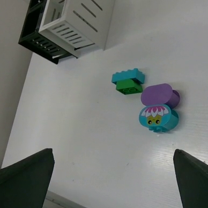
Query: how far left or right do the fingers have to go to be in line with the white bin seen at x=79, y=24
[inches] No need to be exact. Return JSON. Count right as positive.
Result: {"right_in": -4}
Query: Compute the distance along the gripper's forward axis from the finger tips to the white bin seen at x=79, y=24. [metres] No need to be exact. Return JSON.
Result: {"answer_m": 0.41}
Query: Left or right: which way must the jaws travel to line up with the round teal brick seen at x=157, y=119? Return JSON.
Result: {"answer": "right"}
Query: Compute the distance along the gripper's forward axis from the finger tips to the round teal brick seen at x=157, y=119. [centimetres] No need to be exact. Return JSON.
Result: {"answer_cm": 16}
